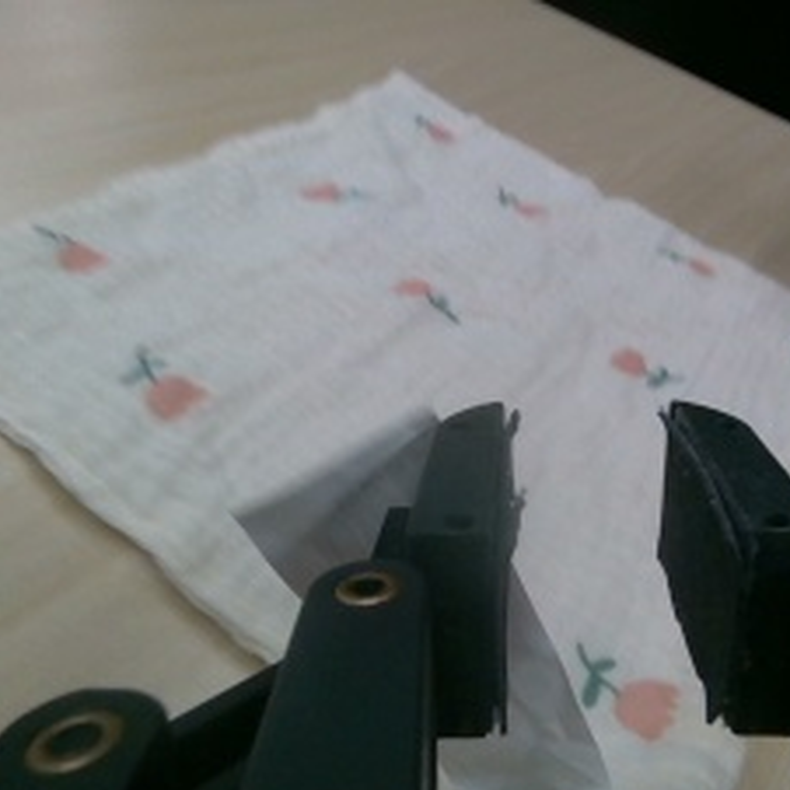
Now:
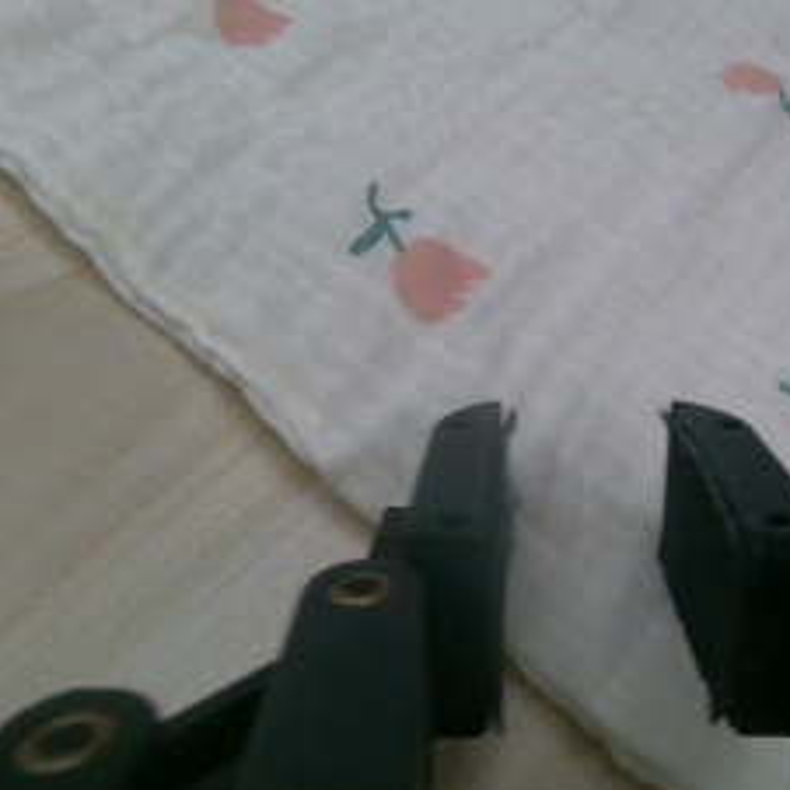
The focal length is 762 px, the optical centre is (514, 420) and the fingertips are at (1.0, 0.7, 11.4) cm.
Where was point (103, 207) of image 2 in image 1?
out of view
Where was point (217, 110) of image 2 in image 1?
[49, 307]
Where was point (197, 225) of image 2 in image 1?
[24, 368]
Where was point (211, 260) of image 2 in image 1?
[30, 387]
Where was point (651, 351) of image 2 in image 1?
[311, 436]
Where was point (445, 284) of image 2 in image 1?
[178, 400]
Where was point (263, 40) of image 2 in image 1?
[89, 269]
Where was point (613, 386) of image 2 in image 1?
[281, 455]
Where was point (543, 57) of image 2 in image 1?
[275, 278]
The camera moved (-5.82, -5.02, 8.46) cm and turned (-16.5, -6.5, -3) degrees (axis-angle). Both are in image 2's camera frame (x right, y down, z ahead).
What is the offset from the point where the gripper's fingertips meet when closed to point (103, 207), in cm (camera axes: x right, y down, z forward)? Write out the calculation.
Match in image 1: out of view, so can't triangulate
Estimated depth ≈ 13.0 cm
Right of the camera = (x - centre x) * depth / focal length = (103 - 514) * 13.0 / 762 = -7.0 cm
Down from the camera = (y - centre y) * depth / focal length = (207 - 420) * 13.0 / 762 = -3.6 cm
Offset = (right, down, depth) - fingertips = (-7.0, -3.6, 13.0) - (1.0, 0.7, 11.4) = (-8.0, -4.3, 1.6) cm
Would closing now pinch that exact spot? no
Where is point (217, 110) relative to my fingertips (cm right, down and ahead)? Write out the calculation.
Match in image 1: (49, 307)
Lens distortion: small
Without the rotation = (49, 307) rotated by (16.5, 6.5, 3) degrees = (137, 57)
Parallax in x = 137 - 217 = -80 px
Pixels from centre = 137 - 514 = -377 px
Depth = (focal length * move right - pixels from centre * move ahead) / parallax = (762 * (-5.82) - (-377) * 8.46) / (-80) = (-4434.84 - (-3189.42)) / (-80) = -1245.42 / (-80) = 15.6 cm
Right of the camera = (x - centre x) * depth / focal length = (217 - 514) * 15.6 / 762 = -6.1 cm
Down from the camera = (y - centre y) * depth / focal length = (110 - 420) * 15.6 / 762 = -6.3 cm
Offset = (right, down, depth) - fingertips = (-6.1, -6.3, 15.6) - (1.0, 0.7, 11.4) = (-7.1, -7.0, 4.2) cm
Would closing now pinch that exact spot? no
